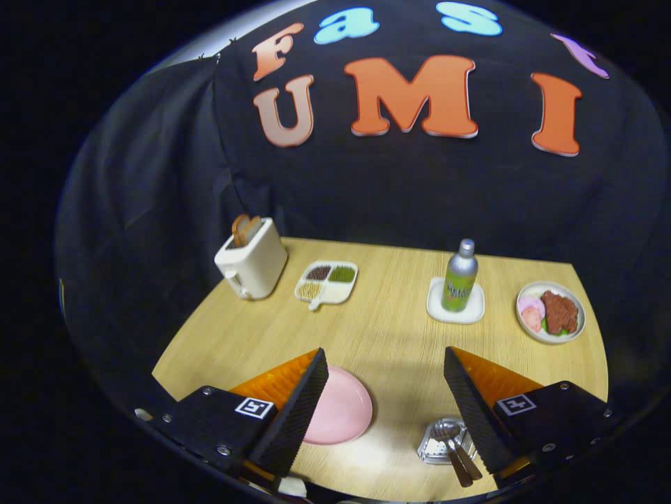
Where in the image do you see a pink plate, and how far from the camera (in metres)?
(342, 412), 0.303 metres

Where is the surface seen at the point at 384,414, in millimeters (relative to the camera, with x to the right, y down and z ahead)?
(64, 312, 286)

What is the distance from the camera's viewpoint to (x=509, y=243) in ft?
1.87

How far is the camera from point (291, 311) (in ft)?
1.81

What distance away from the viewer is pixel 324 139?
0.65 meters

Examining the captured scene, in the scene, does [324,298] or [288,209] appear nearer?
[324,298]

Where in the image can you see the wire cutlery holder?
(431, 450)

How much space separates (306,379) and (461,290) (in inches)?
14.93

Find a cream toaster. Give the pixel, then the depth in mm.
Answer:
(253,264), 547 mm

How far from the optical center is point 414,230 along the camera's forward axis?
715mm

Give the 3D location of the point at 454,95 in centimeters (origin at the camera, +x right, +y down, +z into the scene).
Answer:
(26.2, -46.3, 38.5)

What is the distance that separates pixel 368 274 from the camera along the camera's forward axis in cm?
61.6

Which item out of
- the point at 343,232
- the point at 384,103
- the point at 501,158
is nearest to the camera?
the point at 501,158

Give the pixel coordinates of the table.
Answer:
(393, 329)

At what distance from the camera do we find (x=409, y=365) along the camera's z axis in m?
0.36

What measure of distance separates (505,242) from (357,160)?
1.817 feet

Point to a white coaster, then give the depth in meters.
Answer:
(470,313), 0.415 meters

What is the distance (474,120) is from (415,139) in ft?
0.57

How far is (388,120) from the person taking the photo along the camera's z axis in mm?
519

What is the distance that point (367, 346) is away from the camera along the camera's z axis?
1.385ft

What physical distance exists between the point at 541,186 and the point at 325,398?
783mm

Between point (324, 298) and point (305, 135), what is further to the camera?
point (305, 135)
